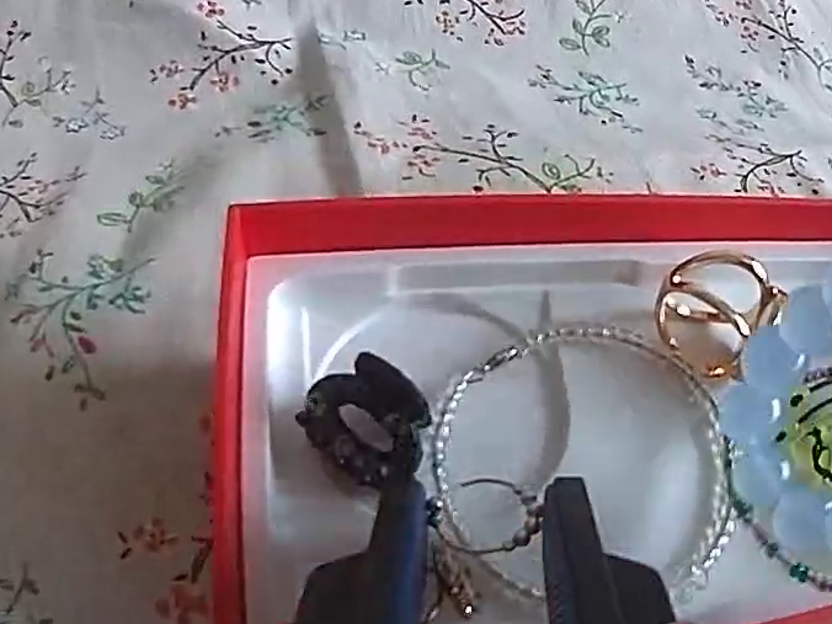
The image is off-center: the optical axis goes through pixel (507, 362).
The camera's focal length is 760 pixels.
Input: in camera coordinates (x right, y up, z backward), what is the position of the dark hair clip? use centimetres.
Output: (-1.8, -1.3, -13.3)
